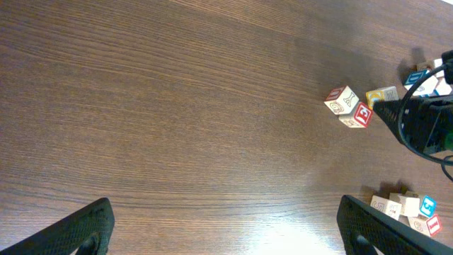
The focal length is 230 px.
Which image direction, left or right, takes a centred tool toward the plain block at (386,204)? Right.
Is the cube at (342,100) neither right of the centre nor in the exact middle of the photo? No.
